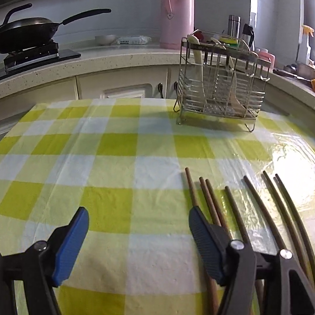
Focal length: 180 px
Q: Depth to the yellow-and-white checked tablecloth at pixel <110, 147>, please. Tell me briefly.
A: 25.7cm.
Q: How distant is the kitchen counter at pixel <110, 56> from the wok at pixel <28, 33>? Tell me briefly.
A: Around 34.3cm.
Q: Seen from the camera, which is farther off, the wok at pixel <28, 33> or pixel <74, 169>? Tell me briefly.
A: The wok at pixel <28, 33>, I'd say.
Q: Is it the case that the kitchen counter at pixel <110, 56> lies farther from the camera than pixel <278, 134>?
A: Yes.
